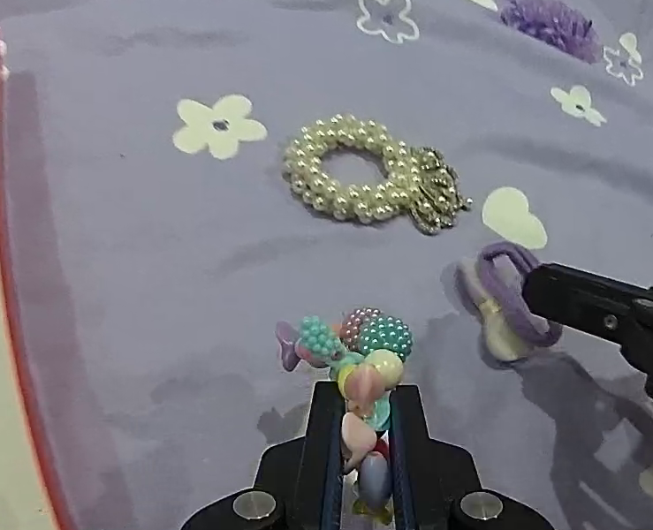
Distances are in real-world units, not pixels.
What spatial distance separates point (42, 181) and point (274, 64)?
0.440ft

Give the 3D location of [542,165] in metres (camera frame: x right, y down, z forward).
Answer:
(0.121, -0.056, 0.288)

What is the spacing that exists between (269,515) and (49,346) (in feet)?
0.391

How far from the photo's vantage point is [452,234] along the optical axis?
242 millimetres

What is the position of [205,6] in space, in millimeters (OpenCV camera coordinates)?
(-71, -147, 283)

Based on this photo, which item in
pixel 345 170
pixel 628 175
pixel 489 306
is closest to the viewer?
pixel 489 306

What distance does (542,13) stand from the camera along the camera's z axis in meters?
0.357

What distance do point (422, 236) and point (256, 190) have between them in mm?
74

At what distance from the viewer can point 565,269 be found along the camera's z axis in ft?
0.589

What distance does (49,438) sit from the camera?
0.144 meters

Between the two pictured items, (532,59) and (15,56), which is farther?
(532,59)

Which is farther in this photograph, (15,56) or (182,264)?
(15,56)

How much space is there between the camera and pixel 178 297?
0.616ft

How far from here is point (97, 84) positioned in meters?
0.240

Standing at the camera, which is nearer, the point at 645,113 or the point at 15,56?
the point at 15,56

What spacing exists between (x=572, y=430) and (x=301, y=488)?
14.5 cm

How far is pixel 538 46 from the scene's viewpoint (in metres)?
0.346

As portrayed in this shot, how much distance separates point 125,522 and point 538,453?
142mm

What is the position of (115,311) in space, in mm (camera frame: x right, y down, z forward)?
(-73, 16, 178)

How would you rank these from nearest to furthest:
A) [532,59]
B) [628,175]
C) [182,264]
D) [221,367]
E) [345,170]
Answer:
[221,367] < [182,264] < [345,170] < [628,175] < [532,59]

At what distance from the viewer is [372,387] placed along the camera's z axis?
0.380 ft

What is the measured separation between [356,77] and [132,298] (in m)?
0.174

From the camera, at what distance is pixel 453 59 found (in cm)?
32.2
